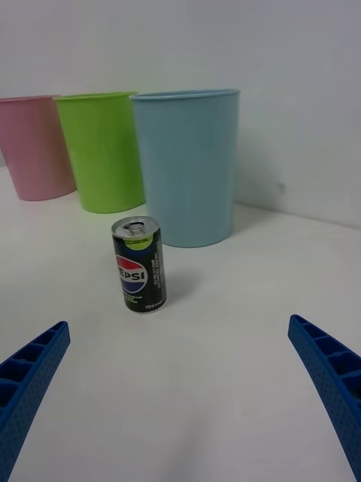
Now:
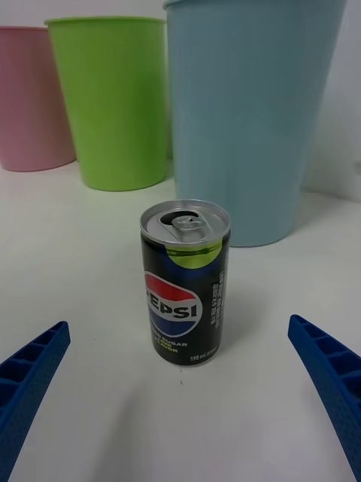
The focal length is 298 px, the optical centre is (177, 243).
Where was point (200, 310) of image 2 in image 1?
[146, 275]
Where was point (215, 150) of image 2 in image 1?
[165, 184]
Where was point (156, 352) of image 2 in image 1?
[126, 306]
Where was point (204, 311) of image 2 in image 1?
[149, 276]
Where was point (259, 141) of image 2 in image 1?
[192, 177]
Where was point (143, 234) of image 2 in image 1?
[113, 235]
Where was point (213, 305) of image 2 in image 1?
[154, 272]
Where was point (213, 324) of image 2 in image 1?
[156, 285]
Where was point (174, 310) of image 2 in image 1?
[131, 275]
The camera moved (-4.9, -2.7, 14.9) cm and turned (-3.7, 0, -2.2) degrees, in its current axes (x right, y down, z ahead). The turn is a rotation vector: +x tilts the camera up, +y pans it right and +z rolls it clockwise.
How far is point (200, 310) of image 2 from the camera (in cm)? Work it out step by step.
In image 1: (146, 275)
Lens distortion: small
Corrected for the turn = (146, 275) rotated by (3.7, 0, 2.2) degrees = (145, 254)
Parallax in y = 254 - 310 = -56 px
Pixels from centre = 254 - 243 = 11 px
Depth = (focal length · move down - pixels from centre · move ahead) / parallax = (298 · (-2.7) - 11 · 14.9) / (-56) = (-804.6 - 163.9) / (-56) = -968.5 / (-56) = 17.3 cm
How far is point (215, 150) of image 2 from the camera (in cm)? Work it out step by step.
In image 1: (165, 184)
Lens distortion: small
Corrected for the turn = (165, 184) rotated by (3.7, 0, 2.2) degrees = (167, 163)
Parallax in x = 167 - 215 = -48 px
Pixels from centre = 167 - 177 = -10 px
Depth = (focal length · move right - pixels from centre · move ahead) / parallax = (298 · (-4.9) - (-10) · 14.9) / (-48) = (-1460.2 - (-149)) / (-48) = -1311.2 / (-48) = 27.3 cm
